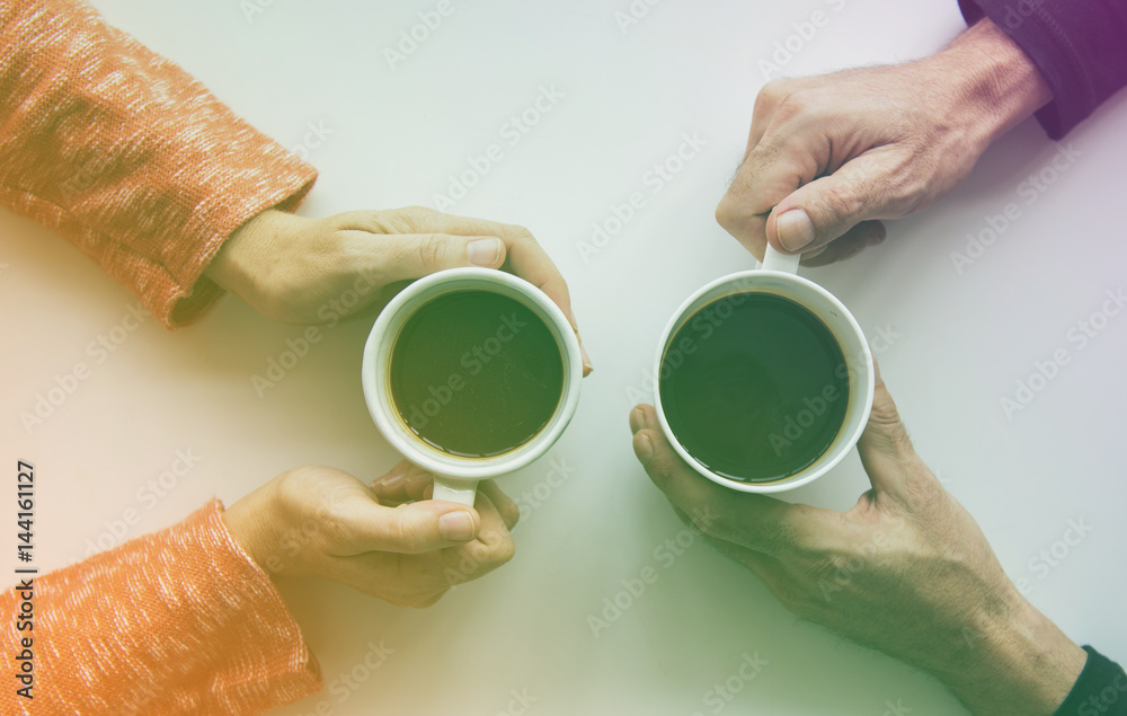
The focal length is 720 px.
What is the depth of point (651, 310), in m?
0.372
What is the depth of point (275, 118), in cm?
37.5
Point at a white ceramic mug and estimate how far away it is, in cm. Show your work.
Location: (836, 325)
Endpoints: (769, 246), (821, 476)
Size in the image = √((821 − 769)² + (476 − 246)²) = 236 px
Real size ≈ 9.3 cm
Depth = focal length × real size ÷ size in the image = 720 × 9.3 ÷ 236 = 28.4 cm
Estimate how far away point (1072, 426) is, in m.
0.380
